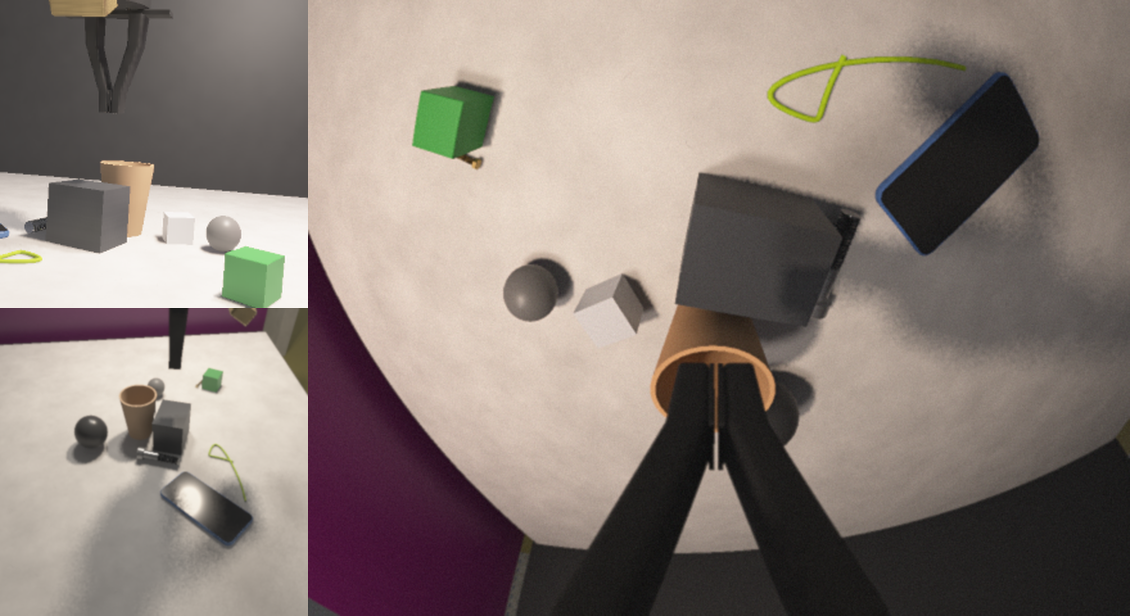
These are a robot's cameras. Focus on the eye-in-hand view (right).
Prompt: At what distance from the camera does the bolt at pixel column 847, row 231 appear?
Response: It's roughly 23.9 cm from the lens.

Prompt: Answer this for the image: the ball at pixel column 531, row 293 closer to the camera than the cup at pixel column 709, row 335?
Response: no

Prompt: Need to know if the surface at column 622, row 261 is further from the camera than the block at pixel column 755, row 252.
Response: yes

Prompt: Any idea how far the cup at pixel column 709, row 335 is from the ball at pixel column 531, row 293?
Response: The distance is about 13.2 cm.

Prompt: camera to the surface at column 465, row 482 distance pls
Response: Somewhere near 50.6 cm.

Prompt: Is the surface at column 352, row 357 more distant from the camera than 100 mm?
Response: yes

